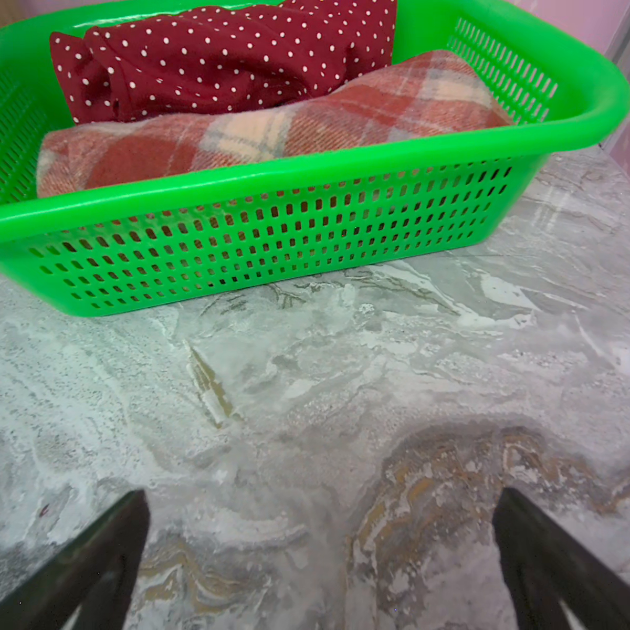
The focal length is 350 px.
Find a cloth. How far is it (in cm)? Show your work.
Pixel: (212, 60)
Edge pixels: (57, 73), (392, 44)
Size in pixels = √((392 - 57)² + (73 - 44)²) = 336 px
True size ≈ 25.4 cm
Depth = focal length · true size / size in pixels = 350 · 25.4 / 336 = 26.5 cm
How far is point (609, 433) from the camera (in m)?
0.175
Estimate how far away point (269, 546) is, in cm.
15.1
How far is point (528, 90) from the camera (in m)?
0.233
